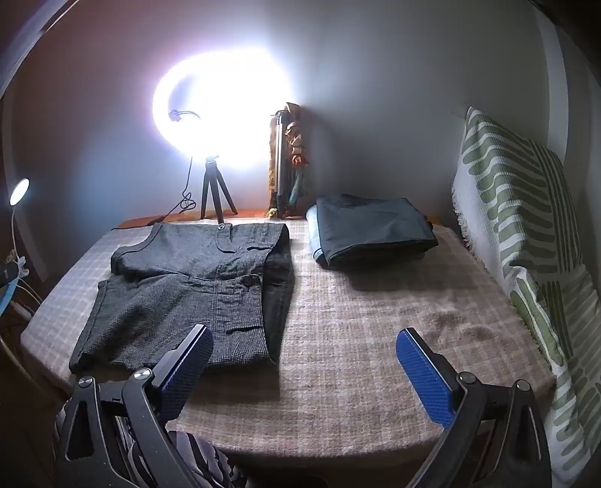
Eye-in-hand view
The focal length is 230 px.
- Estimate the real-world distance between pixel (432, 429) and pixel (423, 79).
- Around 0.801 meters, point to point.
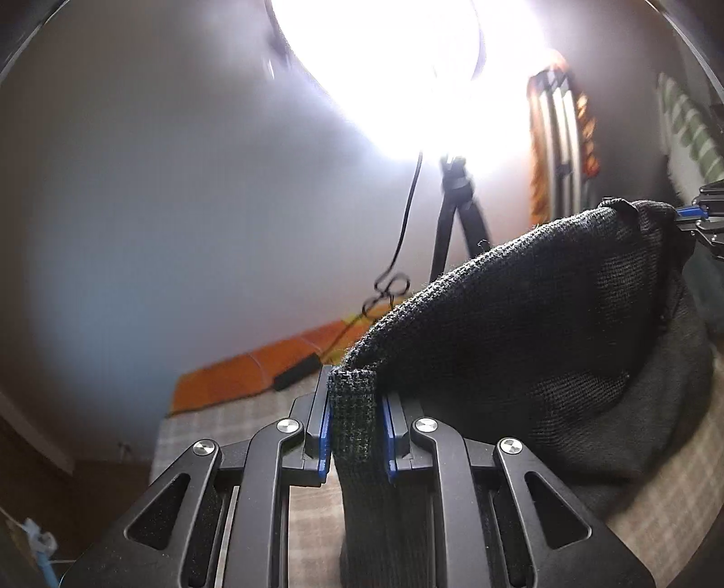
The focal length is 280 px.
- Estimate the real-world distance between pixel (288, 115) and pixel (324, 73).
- Around 0.079 meters, point to point.
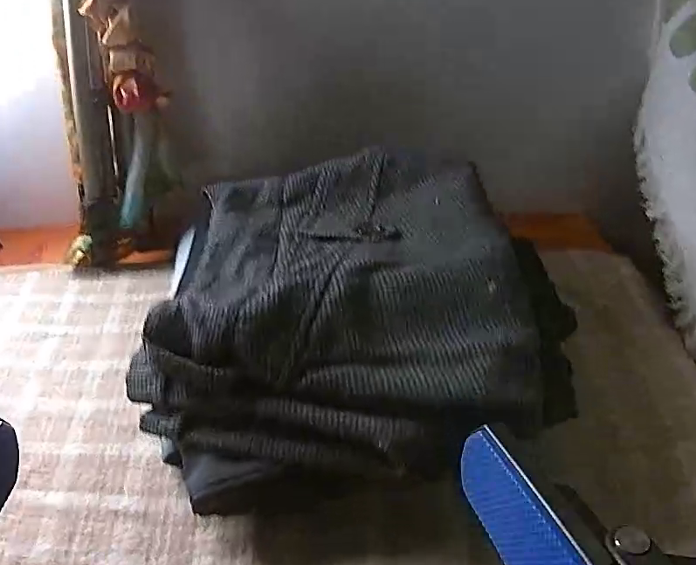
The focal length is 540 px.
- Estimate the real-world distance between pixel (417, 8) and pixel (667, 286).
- Around 0.347 meters, point to point.
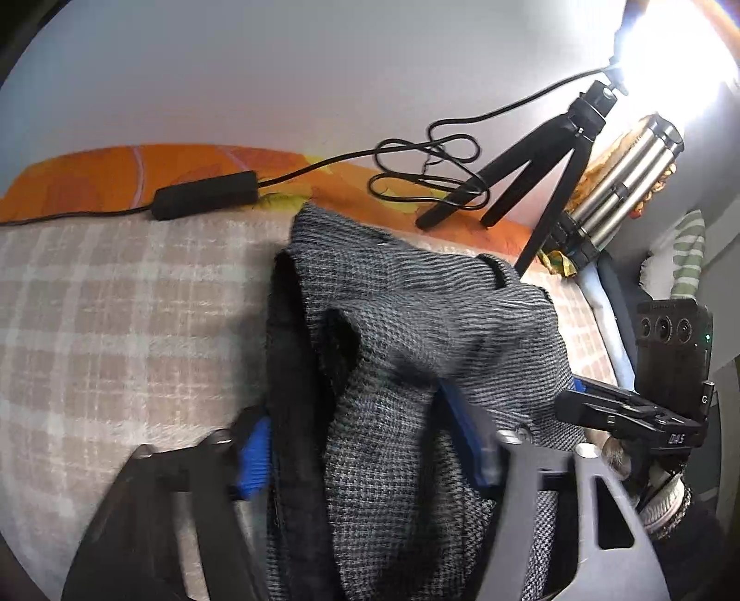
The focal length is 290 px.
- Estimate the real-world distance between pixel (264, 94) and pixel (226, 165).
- Around 0.066 meters, point to point.
